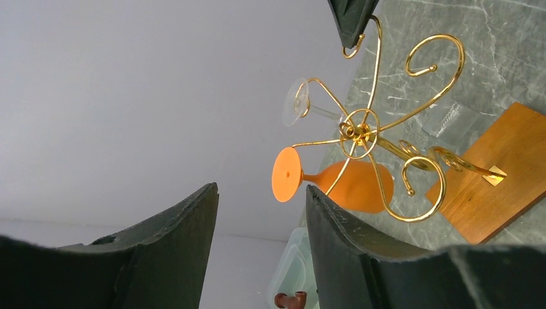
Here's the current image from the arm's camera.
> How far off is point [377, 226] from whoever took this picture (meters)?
Point [377, 226] has a depth from the camera of 0.647 metres.
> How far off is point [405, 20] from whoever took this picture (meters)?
Point [405, 20] has a depth from the camera of 0.696 metres.
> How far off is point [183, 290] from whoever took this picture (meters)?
Point [183, 290] has a depth from the camera of 0.092 metres.
